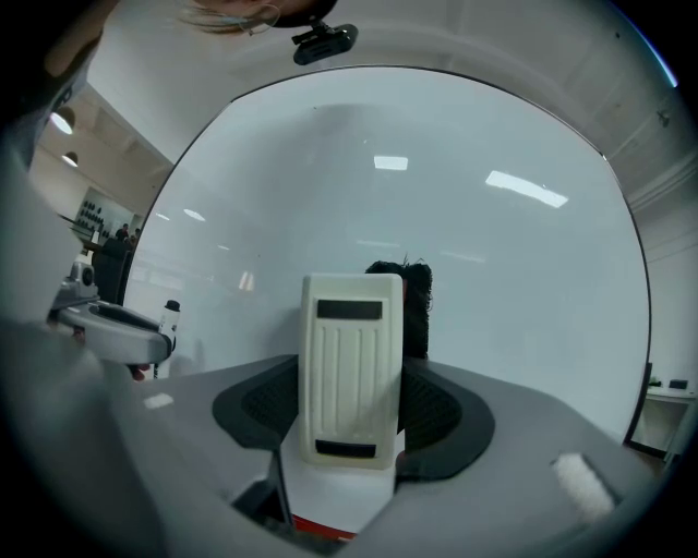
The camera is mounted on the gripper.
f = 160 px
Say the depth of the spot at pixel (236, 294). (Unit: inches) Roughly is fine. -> 5 in.
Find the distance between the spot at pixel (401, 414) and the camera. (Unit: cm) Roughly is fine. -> 7 cm.
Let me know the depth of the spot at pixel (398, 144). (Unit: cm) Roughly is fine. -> 15 cm.
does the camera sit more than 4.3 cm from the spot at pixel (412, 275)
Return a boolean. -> True
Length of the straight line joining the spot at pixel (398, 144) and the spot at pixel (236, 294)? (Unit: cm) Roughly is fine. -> 23 cm.
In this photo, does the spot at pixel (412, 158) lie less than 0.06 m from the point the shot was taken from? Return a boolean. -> False
